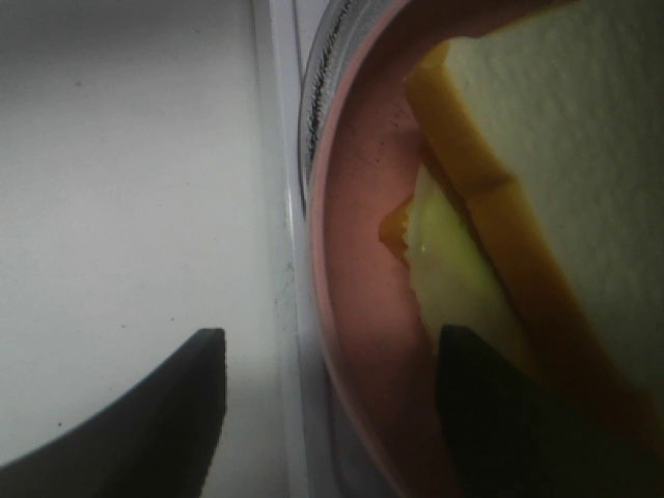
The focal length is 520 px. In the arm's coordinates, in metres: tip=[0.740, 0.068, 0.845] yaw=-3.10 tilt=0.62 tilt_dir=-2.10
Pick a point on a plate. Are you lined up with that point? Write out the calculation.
Plate: at (363, 260)
Spot straight below the gripper: (245, 342)
Gap right in the image ≈ 0.022 m
Gap up in the image ≈ 0.028 m
Image right, in the arm's axes = (cos(yaw), sin(yaw)) = (cos(-3.10), sin(-3.10)) = (-0.999, -0.042)
Image up, in the arm's axes = (-sin(yaw), cos(yaw)) = (0.042, -0.999)
Move = gap right * image right + gap up * image up = 0.022 * (-0.999, -0.042) + 0.028 * (0.042, -0.999) = (-0.021, -0.029) m
Goal = tip + move = (0.740, 0.068) + (-0.021, -0.029) = (0.719, 0.039) m
Distance to move = sqrt((-0.021)^2 + (-0.029)^2) = 0.036 m
Lined up (within 0.02 m)? 0.036 >= 0.02, so no
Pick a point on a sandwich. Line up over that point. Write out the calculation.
Sandwich: at (560, 125)
Spot straight below the gripper: (245, 342)
Gap right in the image ≈ 0.059 m
Gap up in the image ≈ 0.062 m
Image right, in the arm's axes = (cos(yaw), sin(yaw)) = (cos(-3.10), sin(-3.10)) = (-0.999, -0.042)
Image up, in the arm's axes = (-sin(yaw), cos(yaw)) = (0.042, -0.999)
Move = gap right * image right + gap up * image up = 0.059 * (-0.999, -0.042) + 0.062 * (0.042, -0.999) = (-0.056, -0.064) m
Goal = tip + move = (0.740, 0.068) + (-0.056, -0.064) = (0.684, 0.004) m
Distance to move = sqrt((-0.056)^2 + (-0.064)^2) = 0.085 m
Lined up before moving (within 0.02 m)? 0.085 >= 0.02, so no
